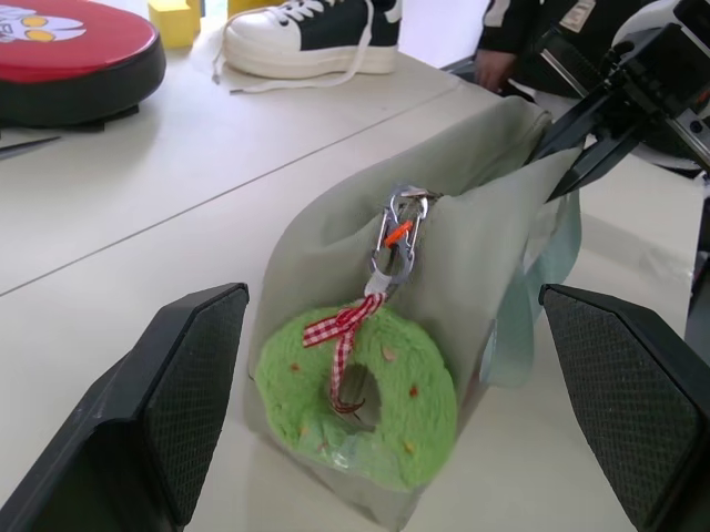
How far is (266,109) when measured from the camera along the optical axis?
51.1 cm

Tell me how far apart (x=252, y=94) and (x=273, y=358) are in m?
0.461

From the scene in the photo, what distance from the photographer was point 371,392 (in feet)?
0.476

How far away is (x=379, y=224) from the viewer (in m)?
0.145

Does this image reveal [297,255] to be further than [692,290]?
No

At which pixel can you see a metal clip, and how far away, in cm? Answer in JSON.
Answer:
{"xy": [396, 237], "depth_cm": 13.8}

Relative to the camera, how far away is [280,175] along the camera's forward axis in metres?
0.424

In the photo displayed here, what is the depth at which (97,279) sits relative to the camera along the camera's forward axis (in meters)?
0.290

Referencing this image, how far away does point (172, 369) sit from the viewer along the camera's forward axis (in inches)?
2.52

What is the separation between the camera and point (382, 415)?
135 mm

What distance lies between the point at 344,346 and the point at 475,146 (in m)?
0.130

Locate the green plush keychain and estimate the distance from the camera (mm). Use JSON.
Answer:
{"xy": [357, 392], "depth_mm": 146}

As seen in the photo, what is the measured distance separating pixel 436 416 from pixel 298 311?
5.9 centimetres

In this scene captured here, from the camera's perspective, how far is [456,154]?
0.678ft

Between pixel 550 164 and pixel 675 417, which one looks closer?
pixel 675 417

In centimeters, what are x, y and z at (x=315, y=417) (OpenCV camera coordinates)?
(-1.4, 5.0, 15.0)

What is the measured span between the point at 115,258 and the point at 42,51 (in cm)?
22.4

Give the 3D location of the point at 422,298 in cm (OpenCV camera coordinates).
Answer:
(2.1, 0.9, 14.3)

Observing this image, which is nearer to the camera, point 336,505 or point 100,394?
point 100,394
